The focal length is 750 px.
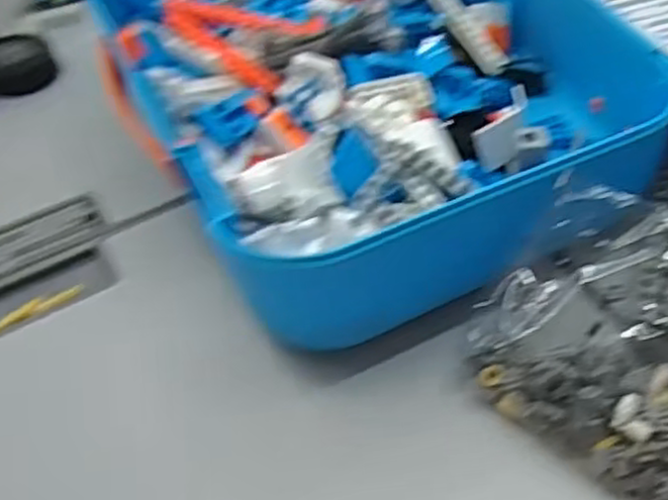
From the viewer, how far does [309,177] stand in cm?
47.3

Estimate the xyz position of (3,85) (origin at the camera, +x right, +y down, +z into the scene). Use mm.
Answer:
(-233, -120, 629)

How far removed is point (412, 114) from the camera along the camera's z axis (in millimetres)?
500

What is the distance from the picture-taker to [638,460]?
0.340 metres

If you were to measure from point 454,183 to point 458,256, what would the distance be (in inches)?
2.09

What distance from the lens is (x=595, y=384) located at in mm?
364

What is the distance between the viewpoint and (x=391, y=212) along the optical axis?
0.452 metres

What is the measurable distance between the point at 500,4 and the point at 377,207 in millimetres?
216

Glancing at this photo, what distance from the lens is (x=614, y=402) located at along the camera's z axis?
0.353 metres

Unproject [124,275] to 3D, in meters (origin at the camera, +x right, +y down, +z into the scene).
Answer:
(-0.121, 0.017, 0.499)

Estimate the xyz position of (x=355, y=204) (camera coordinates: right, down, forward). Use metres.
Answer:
(0.016, -0.027, 0.456)

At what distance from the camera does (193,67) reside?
0.573 meters

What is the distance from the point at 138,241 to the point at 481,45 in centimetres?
26.8

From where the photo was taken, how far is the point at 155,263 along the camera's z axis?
49.5 centimetres

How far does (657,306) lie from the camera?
387mm

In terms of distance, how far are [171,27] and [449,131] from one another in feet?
0.732
